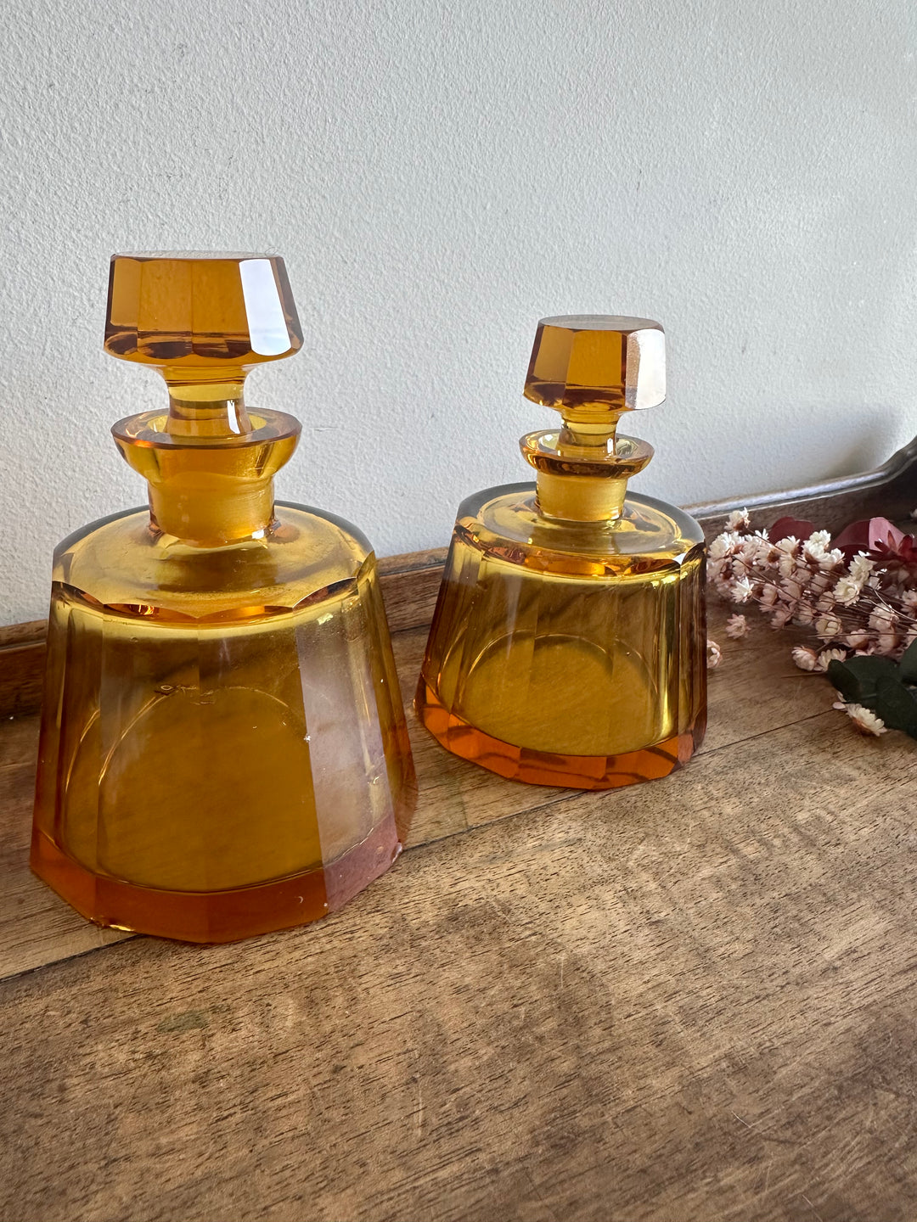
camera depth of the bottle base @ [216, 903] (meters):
0.313
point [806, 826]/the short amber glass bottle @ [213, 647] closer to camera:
short amber glass bottle @ [213, 647]
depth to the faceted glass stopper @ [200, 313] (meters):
0.288
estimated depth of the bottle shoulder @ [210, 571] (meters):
0.310
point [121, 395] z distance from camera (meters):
0.388
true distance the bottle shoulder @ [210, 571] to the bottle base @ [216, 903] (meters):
0.084
